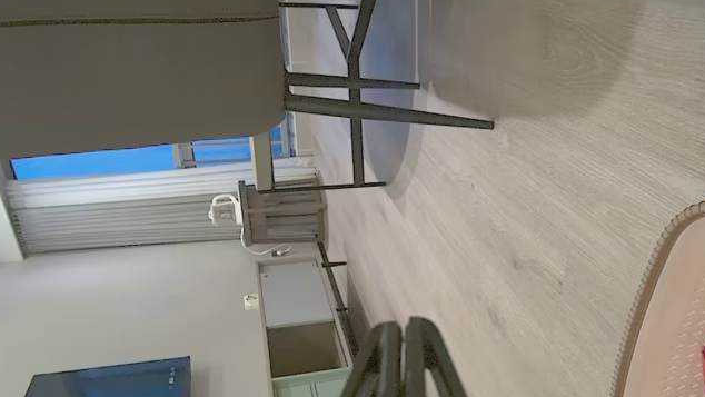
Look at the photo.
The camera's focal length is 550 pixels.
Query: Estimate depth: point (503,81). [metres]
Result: 1.045 m.
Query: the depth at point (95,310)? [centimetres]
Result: 310.9 cm.
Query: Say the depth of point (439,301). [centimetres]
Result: 150.6 cm.
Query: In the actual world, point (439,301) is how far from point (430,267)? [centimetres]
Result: 11.2 cm.
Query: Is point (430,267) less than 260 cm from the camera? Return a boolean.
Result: True
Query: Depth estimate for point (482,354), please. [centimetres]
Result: 123.2 cm.
